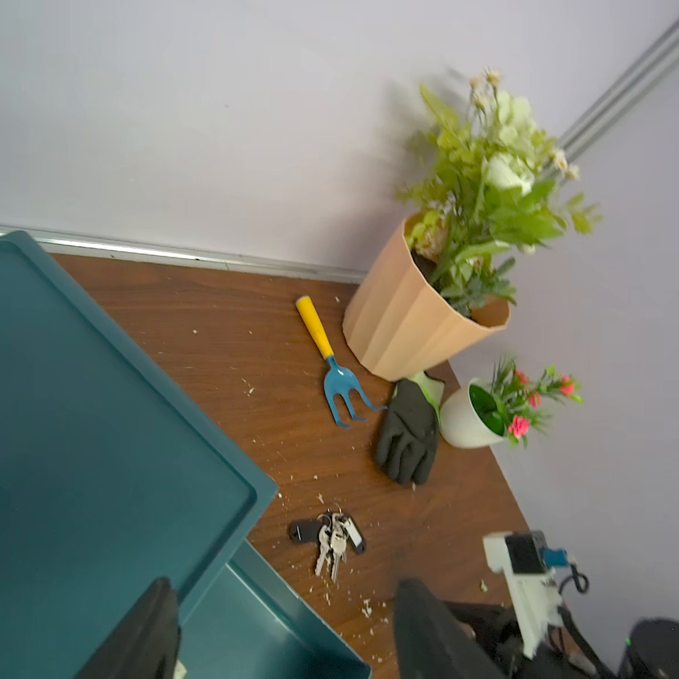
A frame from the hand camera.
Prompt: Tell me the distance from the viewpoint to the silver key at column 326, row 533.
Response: 46.2 centimeters

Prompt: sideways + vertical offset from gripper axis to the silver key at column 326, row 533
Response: right: 5.1 centimeters / down: 28.8 centimeters

